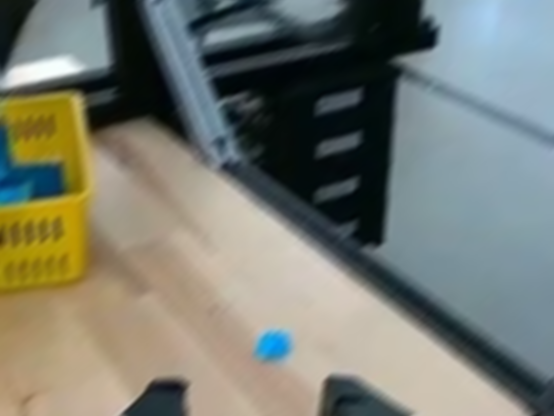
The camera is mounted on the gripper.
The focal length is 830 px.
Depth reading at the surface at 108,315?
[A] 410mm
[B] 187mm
[A] 410mm
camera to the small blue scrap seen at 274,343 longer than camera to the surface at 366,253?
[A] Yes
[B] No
[B] No
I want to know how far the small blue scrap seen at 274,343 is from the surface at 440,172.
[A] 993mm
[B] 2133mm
[B] 2133mm
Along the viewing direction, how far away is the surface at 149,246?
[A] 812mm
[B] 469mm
[B] 469mm
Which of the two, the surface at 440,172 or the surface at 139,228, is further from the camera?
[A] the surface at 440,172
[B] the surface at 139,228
[A] the surface at 440,172
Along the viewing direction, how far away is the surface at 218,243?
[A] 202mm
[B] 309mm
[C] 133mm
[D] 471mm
[D] 471mm
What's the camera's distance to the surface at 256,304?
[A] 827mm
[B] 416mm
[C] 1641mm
[B] 416mm
